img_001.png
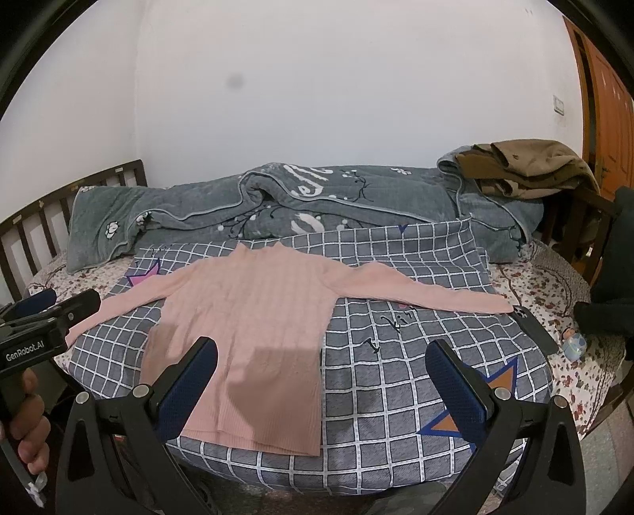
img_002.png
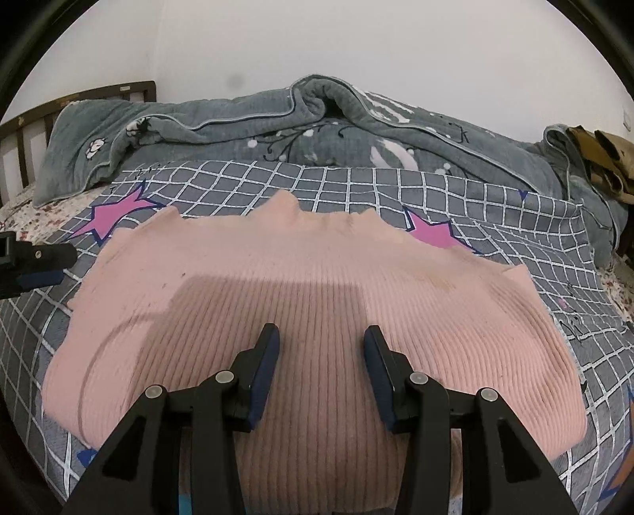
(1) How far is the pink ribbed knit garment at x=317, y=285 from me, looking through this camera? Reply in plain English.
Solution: From the viewpoint of this photo, the pink ribbed knit garment at x=317, y=285 is 6 in away.
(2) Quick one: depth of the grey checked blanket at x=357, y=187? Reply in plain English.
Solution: The camera is separated from the grey checked blanket at x=357, y=187 by 15 in.
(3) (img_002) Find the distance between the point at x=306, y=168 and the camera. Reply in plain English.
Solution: Looking through the camera, the point at x=306, y=168 is about 16 in away.
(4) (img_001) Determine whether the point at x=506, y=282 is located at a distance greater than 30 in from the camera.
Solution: No.
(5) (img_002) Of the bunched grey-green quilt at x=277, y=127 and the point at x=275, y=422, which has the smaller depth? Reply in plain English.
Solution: Comparing the bunched grey-green quilt at x=277, y=127 and the point at x=275, y=422, the smaller distance from the camera belongs to the point at x=275, y=422.
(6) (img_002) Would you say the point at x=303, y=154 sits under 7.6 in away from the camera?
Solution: No.
